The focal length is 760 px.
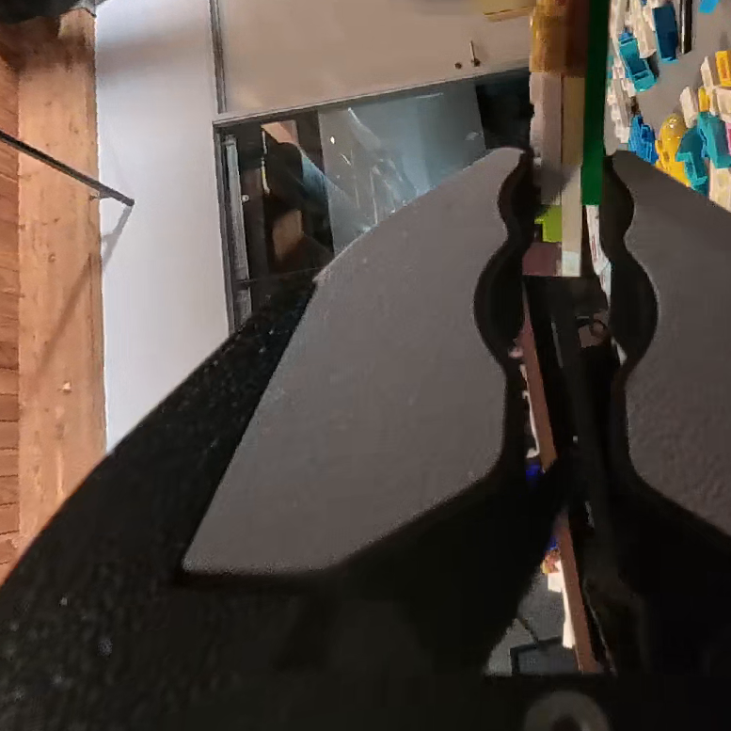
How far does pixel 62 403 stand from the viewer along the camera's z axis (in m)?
4.409

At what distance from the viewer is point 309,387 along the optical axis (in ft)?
0.284

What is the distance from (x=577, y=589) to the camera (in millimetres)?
1715

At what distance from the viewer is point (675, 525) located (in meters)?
0.067

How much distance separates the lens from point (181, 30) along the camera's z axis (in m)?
4.598

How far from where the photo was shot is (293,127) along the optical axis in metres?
4.426

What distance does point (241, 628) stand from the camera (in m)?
0.069

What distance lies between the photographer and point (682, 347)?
8.1cm

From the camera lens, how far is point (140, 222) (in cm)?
452.3
